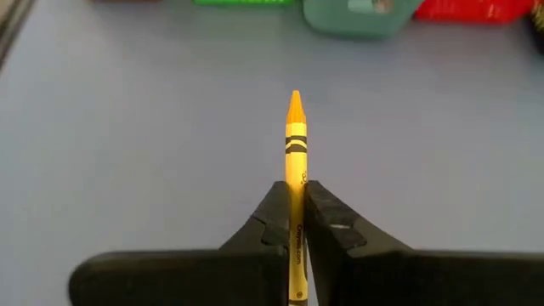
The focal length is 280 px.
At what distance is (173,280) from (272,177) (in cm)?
15.5

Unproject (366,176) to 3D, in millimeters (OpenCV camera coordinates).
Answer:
(68, 16, 194)

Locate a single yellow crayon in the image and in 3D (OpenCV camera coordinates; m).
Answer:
(296, 145), at (0.010, -0.003, 0.108)

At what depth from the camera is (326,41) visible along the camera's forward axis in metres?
0.24

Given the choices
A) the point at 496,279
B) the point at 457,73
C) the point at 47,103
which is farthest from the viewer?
the point at 457,73

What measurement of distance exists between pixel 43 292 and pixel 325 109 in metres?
0.21

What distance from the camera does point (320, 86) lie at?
0.22 meters

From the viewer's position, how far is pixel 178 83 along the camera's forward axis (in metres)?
0.22

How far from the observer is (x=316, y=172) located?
19.3 centimetres

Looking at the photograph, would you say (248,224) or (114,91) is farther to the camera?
(114,91)

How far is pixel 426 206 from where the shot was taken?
0.19 meters

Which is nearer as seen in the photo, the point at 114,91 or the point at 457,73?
the point at 114,91

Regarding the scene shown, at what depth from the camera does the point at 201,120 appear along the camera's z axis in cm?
20.5

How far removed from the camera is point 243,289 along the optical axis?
0.04 metres

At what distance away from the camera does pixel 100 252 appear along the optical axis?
0.540 feet

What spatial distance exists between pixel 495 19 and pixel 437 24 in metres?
0.05

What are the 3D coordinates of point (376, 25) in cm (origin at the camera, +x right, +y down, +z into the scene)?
(8.8, -10.6, 23.0)

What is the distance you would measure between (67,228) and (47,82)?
0.12 meters
